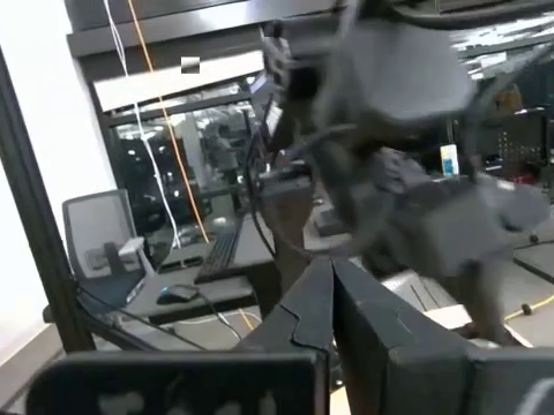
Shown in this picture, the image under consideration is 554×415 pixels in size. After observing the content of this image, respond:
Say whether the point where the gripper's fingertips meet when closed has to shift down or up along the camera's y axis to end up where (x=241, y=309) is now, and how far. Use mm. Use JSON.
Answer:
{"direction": "down", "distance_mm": 258}

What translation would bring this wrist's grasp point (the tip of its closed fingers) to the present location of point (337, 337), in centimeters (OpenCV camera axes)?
(-0.2, 1.3, -1.8)

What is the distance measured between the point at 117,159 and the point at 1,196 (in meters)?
1.115

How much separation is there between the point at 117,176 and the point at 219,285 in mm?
2954

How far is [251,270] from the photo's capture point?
1037 millimetres

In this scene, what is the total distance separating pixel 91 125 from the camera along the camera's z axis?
137.19 inches

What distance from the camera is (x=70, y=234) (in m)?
2.568

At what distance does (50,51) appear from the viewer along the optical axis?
3.123m

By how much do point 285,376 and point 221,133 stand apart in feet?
12.108

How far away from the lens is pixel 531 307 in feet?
7.183

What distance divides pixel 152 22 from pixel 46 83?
102.5 cm

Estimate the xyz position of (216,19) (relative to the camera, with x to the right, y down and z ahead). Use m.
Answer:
(-0.538, -1.692, 3.370)

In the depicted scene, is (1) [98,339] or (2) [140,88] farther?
(2) [140,88]

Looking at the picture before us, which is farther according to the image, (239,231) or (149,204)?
(149,204)

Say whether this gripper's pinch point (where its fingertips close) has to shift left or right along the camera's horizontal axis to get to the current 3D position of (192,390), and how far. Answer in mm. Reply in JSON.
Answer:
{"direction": "left", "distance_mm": 25}

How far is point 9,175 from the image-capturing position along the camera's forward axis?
571 mm

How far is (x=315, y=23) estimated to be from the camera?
0.881 feet

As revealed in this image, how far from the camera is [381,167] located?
0.849 feet

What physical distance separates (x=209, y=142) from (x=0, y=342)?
221.0cm

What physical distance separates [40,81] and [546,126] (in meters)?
3.561

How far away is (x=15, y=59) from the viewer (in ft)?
9.213

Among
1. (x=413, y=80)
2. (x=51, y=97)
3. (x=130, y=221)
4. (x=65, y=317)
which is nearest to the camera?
(x=413, y=80)

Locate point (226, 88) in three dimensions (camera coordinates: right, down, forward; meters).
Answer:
(-0.468, -1.128, 3.558)

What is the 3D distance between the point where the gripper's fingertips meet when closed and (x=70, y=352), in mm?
662

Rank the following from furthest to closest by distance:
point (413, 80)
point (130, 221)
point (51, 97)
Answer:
point (51, 97) → point (130, 221) → point (413, 80)

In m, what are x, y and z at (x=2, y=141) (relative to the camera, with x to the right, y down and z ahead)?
(-0.398, -0.097, 0.564)

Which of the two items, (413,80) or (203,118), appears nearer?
(413,80)
